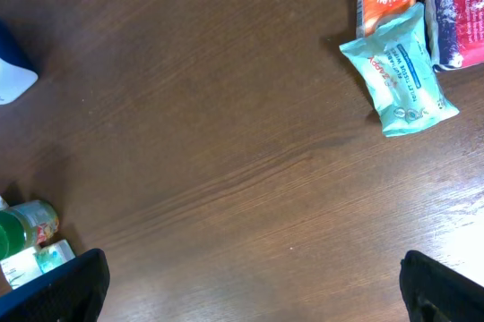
**Give me the position of the green-lidded jar, taking the gripper's closed fingertip point as the reference, in centimeters along the camera axes (x right, y down, z forward).**
(-32.2, 5.8, 30.2)

**Tell me the x, y, z offset in centimeters from the gripper's fingertips to the pale green pouch, along camera axes x right, y down, z forward.**
(13.6, -13.9, 19.2)

